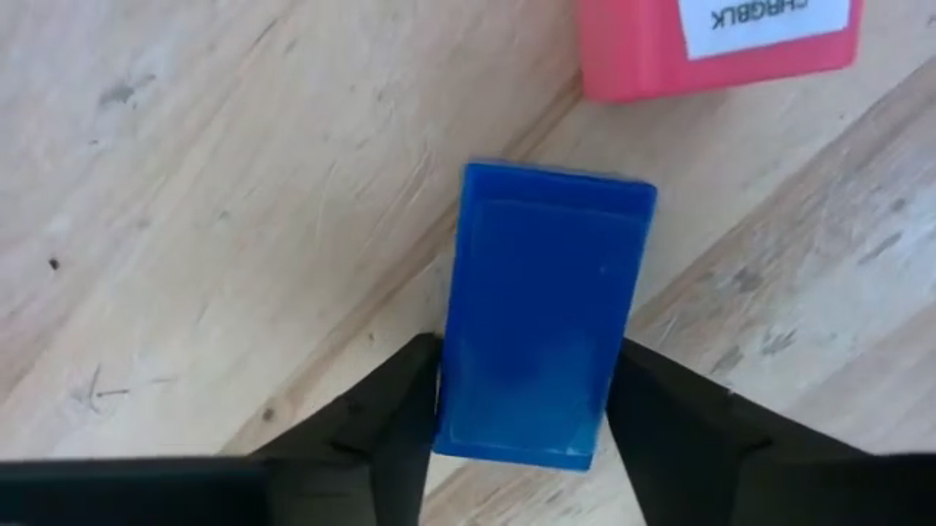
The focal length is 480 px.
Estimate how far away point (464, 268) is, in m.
0.09
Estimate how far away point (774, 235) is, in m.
0.10
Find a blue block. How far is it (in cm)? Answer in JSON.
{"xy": [540, 316], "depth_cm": 8.8}
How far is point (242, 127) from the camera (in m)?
0.09
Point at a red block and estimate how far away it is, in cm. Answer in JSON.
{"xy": [714, 41], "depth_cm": 6.9}
